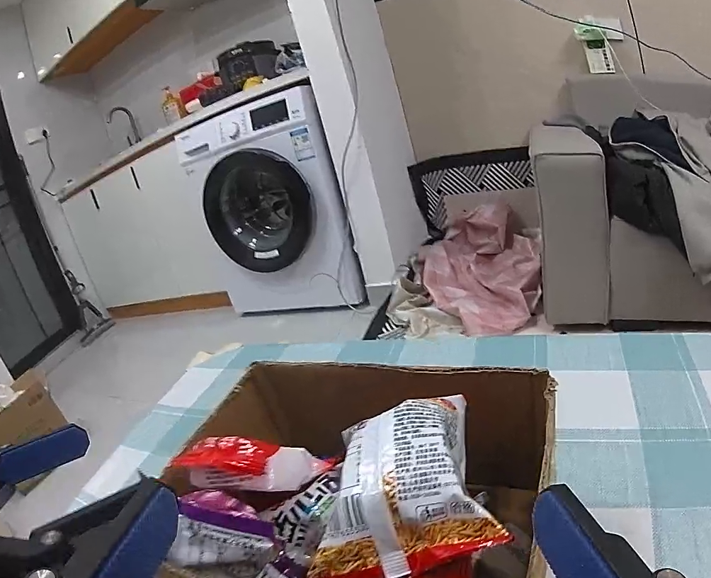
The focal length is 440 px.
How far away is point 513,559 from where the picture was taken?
0.178 metres

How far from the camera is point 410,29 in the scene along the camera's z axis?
175.2cm

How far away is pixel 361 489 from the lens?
16.7 centimetres

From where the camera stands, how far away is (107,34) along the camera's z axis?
1.983 metres

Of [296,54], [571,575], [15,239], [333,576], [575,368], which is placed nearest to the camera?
[571,575]

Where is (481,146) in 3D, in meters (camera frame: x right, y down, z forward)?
(0.573, -0.677, 1.895)

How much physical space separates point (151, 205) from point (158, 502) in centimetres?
223.8

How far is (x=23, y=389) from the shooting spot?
1.195 metres

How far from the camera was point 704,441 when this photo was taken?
252 mm

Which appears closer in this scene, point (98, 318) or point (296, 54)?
point (296, 54)

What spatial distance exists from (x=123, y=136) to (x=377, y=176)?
190.1cm

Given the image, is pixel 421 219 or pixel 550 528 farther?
pixel 421 219

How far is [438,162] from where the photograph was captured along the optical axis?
1909 mm

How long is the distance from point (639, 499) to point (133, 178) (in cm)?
233.5

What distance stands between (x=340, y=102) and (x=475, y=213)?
0.796 meters

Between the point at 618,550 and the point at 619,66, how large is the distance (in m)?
1.973

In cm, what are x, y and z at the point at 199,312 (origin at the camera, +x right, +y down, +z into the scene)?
(-86.5, 10.8, 231.1)

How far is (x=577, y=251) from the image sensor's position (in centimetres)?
115.5

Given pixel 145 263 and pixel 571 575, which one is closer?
pixel 571 575

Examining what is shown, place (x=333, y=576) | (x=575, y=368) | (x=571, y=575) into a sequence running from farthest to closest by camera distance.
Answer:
(x=575, y=368), (x=333, y=576), (x=571, y=575)

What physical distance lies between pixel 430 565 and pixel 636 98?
1848 mm

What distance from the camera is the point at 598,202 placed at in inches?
41.47

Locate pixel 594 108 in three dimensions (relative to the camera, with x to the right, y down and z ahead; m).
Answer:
(0.946, -0.779, 1.467)
